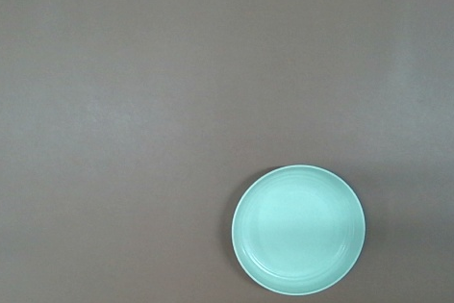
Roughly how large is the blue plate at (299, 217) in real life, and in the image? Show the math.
Physical size ~ 19.9 cm
Edge pixels: (232, 230), (365, 230)
Size in the image = 365 - 232 = 133 px
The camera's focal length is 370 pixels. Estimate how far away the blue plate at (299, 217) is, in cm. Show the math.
Distance from the camera = focal length * physical size / size in the image = 370 * 19.9 / 133 = 55.4 cm
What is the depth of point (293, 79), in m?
0.552
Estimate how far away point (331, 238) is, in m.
0.577
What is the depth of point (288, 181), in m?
0.563
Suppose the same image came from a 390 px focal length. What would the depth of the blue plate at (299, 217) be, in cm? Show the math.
Distance from the camera = focal length * physical size / size in the image = 390 * 19.9 / 133 = 58.4 cm
